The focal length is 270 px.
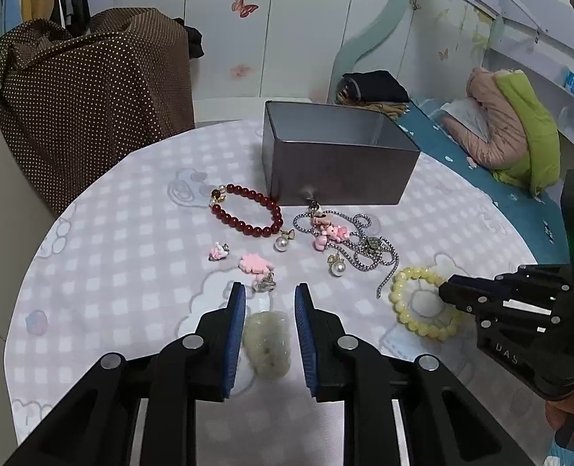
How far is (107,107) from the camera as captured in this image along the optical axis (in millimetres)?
463

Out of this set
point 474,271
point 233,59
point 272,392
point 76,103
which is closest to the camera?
point 272,392

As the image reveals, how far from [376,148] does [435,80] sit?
5.463 feet

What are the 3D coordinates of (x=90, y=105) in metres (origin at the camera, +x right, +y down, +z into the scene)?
(-0.450, -0.293, 0.450)

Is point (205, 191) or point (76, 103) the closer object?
point (205, 191)

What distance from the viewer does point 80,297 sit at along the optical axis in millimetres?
156

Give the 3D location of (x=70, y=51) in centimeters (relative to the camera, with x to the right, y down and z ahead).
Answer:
(-47.4, -40.2, 35.0)

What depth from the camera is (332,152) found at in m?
0.215

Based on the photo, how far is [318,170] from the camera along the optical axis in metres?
0.227

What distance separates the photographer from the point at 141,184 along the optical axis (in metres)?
0.249

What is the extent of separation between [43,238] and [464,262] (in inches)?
41.24

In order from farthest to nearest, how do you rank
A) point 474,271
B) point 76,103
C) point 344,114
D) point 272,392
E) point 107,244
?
point 76,103 → point 344,114 → point 474,271 → point 107,244 → point 272,392

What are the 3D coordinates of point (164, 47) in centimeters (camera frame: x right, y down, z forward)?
(-32.7, -50.5, 55.4)

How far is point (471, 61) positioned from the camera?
1231 mm

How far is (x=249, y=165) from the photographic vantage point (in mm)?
290

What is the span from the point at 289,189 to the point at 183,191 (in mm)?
104

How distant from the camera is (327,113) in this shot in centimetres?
27.8

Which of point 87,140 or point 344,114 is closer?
point 344,114

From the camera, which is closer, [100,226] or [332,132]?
[100,226]

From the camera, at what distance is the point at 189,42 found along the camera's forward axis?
2.751 ft

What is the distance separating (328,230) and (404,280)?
7.7 centimetres

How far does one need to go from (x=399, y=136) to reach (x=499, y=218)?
195 mm

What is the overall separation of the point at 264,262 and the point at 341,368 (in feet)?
0.430
